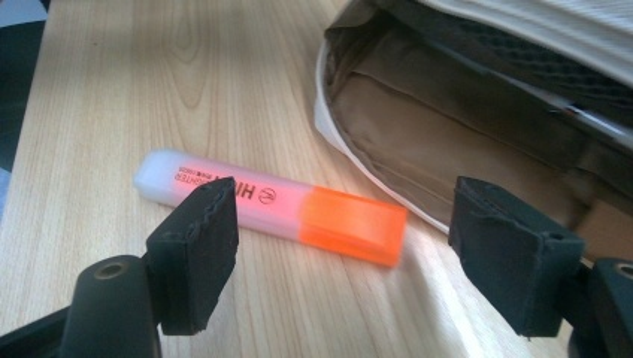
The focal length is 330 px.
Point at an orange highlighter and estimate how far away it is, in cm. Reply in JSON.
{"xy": [348, 224], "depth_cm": 12.8}
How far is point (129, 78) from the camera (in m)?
0.193
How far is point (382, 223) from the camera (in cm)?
12.8
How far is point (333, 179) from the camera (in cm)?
15.1
